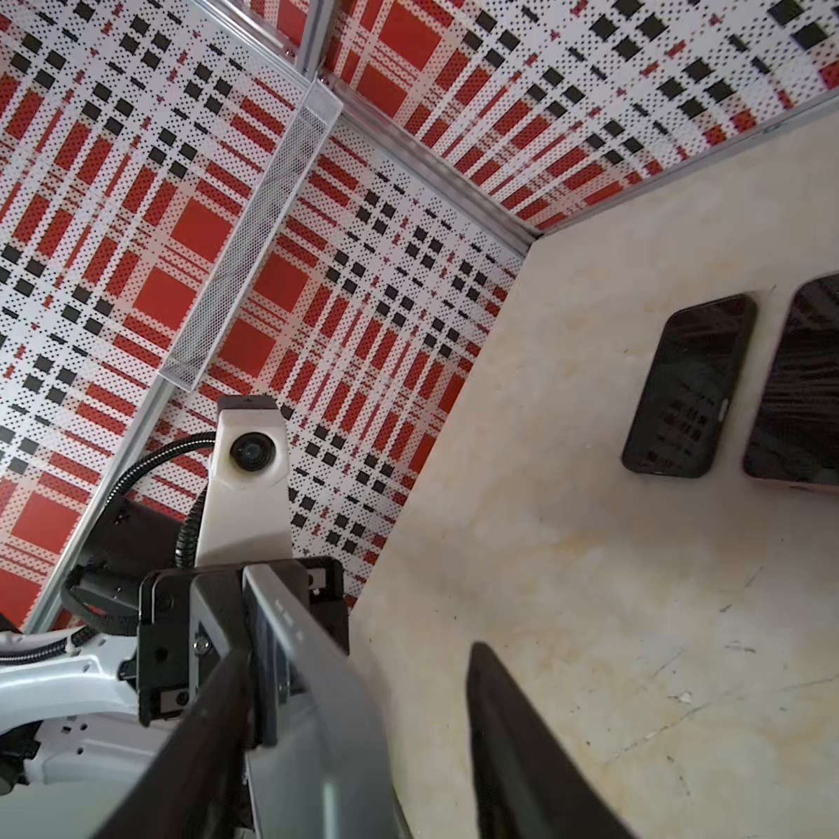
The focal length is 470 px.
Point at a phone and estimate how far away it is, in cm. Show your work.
Position in the image: (703, 342)
Endpoints: (661, 474), (719, 299)
Size in the image = √((719 - 661)² + (474 - 299)²) = 184 px
Real size ≈ 15.1 cm
Depth = focal length × real size / size in the image = 470 × 15.1 / 184 = 38.6 cm
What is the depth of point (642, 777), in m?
0.298
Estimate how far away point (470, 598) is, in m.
0.524
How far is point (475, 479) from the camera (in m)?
0.622
